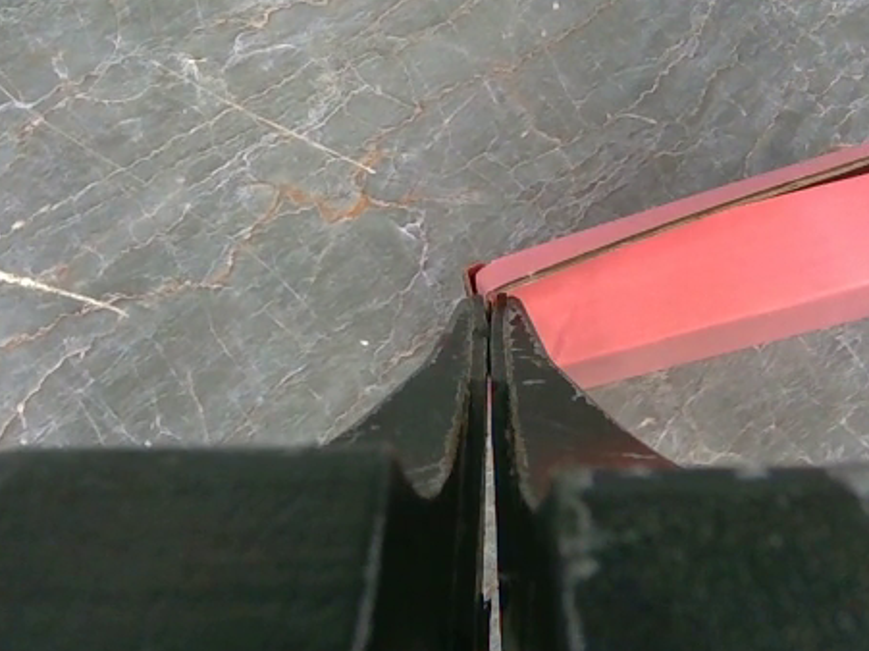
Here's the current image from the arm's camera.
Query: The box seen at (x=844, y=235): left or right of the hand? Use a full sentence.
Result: To reach the box seen at (x=844, y=235), the hand has to go right.
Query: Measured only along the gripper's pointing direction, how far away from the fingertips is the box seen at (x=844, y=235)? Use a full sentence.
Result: Along the gripper's pointing direction, the box seen at (x=844, y=235) lies ahead of the fingertips by 0.8 in.
